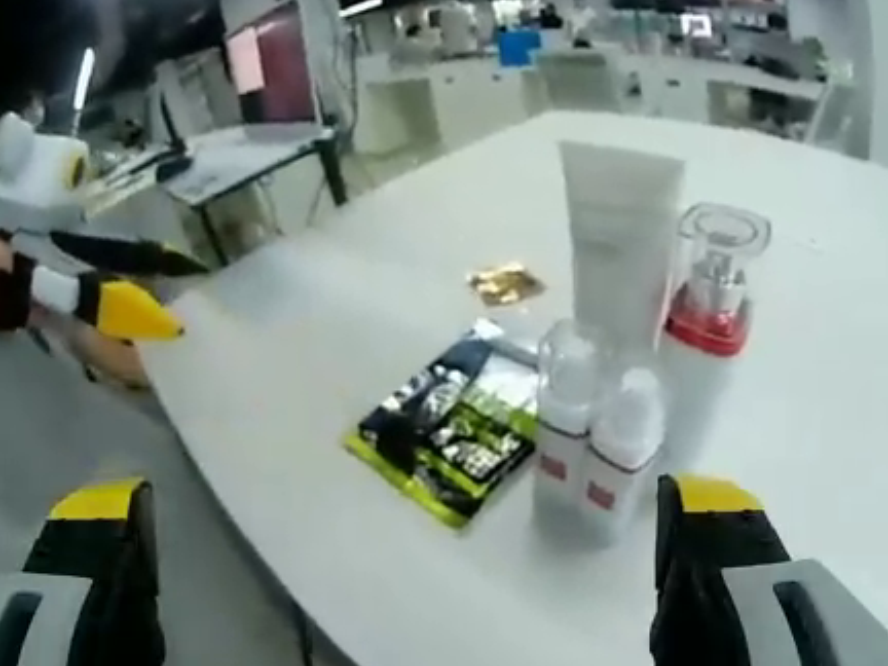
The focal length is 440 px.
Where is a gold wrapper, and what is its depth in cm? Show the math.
Position in the image: (504, 284)
Endpoints: (473, 292), (538, 278)
Size in pixels = √((538 - 473)² + (292 - 278)²) = 66 px
True size ≈ 6.9 cm
Distance from the camera = focal length · true size / size in pixels = 440 · 6.9 / 66 = 46.0 cm
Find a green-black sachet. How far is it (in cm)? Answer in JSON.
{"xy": [453, 420], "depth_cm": 29.7}
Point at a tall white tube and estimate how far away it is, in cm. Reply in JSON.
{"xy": [615, 249], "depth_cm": 17.8}
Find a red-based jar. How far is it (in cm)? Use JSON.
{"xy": [716, 284], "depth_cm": 13.9}
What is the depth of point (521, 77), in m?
2.308
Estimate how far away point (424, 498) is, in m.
0.249
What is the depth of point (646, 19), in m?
3.400
